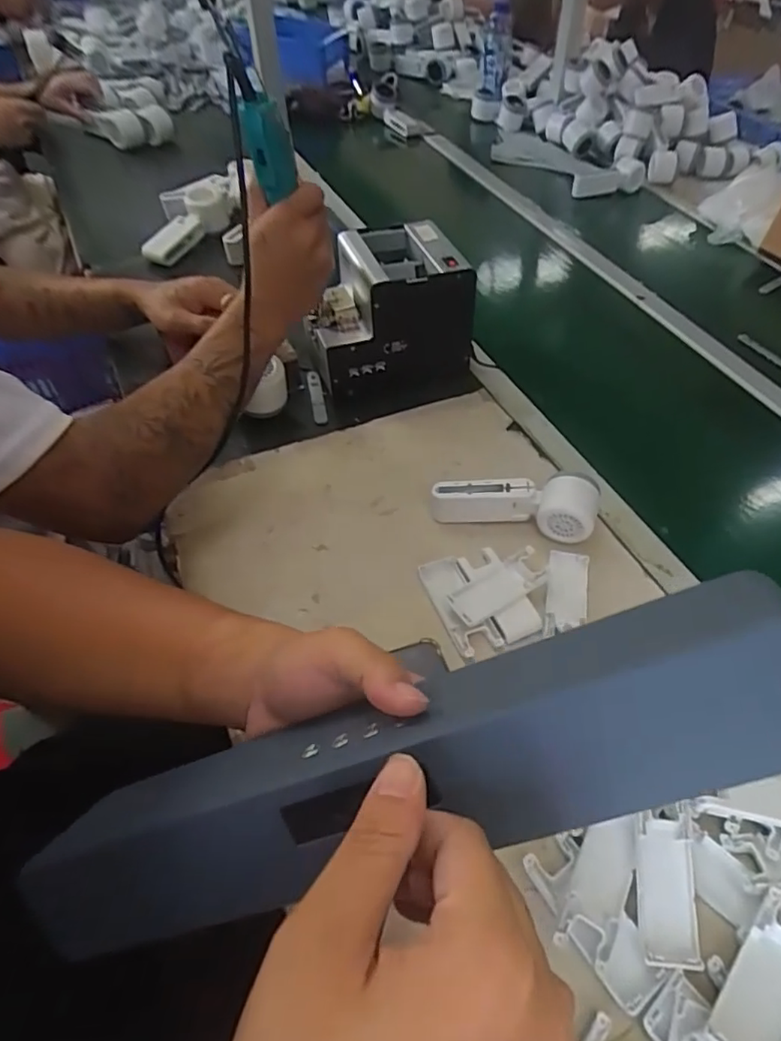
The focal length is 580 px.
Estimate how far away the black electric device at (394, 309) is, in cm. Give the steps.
Opposite edges: (391, 227), (391, 393)
True size ~ 20.4 cm
Size in pixels = 393 - 227 = 166 px
Distance = focal length * true size / size in pixels = 580 * 20.4 / 166 = 71.3 cm
